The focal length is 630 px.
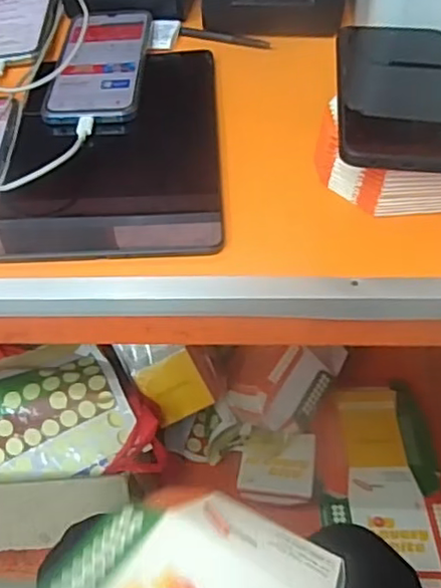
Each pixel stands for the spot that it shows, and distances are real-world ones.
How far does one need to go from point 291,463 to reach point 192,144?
24.45 inches

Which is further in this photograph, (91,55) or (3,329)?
(91,55)

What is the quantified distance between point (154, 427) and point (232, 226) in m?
0.466

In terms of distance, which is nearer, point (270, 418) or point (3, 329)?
point (3, 329)

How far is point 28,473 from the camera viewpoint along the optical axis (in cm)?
86.3

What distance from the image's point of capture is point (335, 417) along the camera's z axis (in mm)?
1071

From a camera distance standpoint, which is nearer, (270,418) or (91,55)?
(91,55)

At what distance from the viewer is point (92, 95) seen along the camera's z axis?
521mm

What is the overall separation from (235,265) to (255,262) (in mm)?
14

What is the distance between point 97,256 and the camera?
0.423 m

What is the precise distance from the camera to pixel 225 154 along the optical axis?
1.622ft

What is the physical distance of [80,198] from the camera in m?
0.461

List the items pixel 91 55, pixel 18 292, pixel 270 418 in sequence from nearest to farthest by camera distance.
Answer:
pixel 18 292 < pixel 91 55 < pixel 270 418

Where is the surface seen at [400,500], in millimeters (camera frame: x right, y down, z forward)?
(257, 303, 974)

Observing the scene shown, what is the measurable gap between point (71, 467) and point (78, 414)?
0.080m

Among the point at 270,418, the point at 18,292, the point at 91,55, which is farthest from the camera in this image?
the point at 270,418

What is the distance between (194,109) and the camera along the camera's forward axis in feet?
1.758

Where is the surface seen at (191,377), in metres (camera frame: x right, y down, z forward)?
(-0.046, 0.118, 0.902)

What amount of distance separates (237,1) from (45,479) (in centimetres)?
65.7

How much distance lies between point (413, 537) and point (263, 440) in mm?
245

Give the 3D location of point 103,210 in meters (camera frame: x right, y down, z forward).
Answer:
(-0.086, -0.061, 0.452)

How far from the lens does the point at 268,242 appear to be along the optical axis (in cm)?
44.0

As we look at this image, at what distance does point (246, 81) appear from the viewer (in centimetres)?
55.4
